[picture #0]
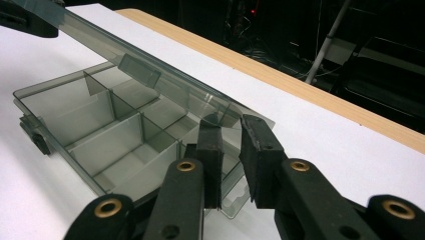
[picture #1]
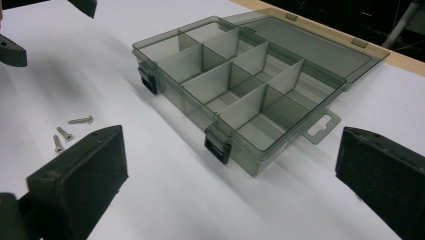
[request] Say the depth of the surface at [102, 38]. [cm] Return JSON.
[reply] {"answer_cm": 33.8}
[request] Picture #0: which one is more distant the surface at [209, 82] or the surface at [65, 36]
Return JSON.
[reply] {"answer": "surface at [65, 36]"}
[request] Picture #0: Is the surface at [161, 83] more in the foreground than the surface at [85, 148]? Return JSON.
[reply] {"answer": true}
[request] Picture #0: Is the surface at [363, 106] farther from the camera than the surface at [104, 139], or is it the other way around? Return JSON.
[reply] {"answer": "surface at [363, 106]"}
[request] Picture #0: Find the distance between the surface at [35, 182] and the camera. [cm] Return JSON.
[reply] {"answer_cm": 17.6}
